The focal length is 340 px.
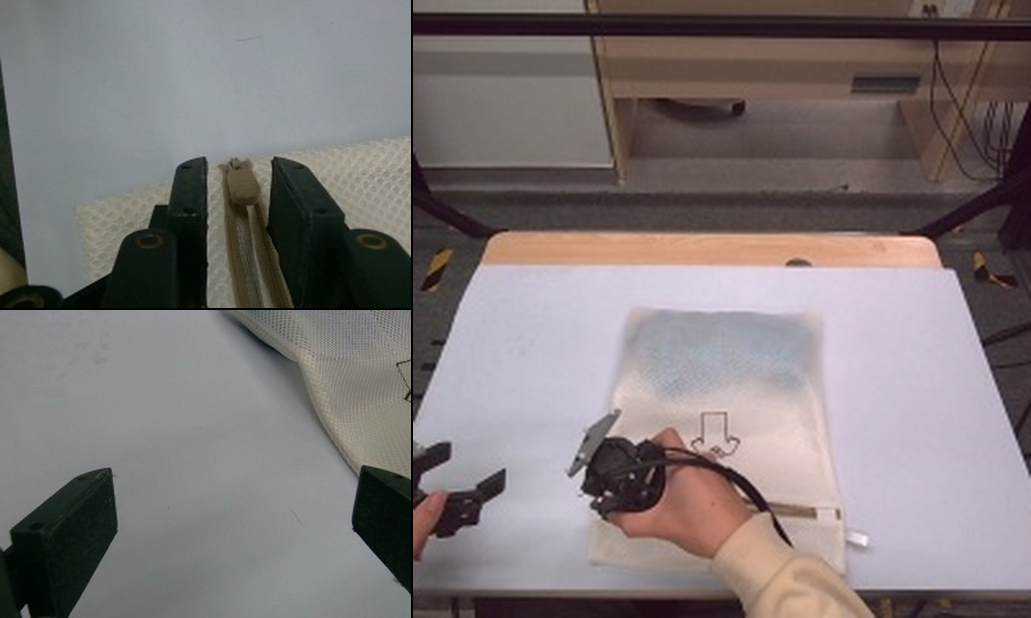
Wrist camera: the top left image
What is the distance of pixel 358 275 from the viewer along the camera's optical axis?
0.197 ft

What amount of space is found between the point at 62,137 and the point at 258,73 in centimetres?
9.3

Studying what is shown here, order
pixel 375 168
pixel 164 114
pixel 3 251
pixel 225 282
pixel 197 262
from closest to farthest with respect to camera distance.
1. pixel 197 262
2. pixel 225 282
3. pixel 375 168
4. pixel 164 114
5. pixel 3 251

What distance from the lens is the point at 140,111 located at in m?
0.155

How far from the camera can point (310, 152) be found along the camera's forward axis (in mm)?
147

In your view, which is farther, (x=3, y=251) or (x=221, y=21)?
(x=3, y=251)

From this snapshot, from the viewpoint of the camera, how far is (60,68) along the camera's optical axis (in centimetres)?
16.2

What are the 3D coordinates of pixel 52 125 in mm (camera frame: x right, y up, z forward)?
(-68, 13, 154)

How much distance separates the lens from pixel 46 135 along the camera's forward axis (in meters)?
0.153

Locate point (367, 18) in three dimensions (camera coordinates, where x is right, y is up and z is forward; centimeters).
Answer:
(7.9, 6.6, 16.7)

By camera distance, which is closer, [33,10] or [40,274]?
[40,274]

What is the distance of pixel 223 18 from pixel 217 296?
12.6 centimetres

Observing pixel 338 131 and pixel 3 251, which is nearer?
pixel 338 131

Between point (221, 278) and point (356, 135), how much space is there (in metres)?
0.088

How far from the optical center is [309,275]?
74mm

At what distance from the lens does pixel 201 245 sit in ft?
0.252

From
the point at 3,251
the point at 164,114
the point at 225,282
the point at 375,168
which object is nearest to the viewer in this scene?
the point at 225,282

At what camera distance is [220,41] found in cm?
16.4

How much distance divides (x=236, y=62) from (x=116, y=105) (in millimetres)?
59

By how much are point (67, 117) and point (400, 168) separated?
14.2cm

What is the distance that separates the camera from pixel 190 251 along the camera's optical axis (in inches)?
3.01

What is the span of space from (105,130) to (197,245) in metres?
0.093

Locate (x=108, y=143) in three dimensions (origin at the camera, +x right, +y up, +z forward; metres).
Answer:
(-0.043, 0.005, 0.152)
